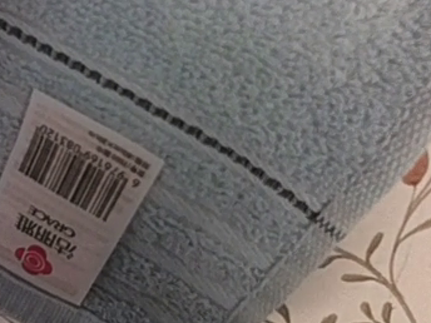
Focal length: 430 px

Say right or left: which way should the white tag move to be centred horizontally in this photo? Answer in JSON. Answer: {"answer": "right"}
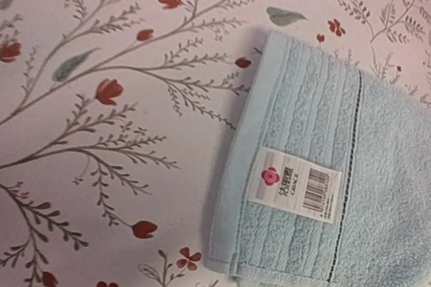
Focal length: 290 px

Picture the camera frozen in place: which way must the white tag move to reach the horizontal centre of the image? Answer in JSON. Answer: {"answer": "left"}
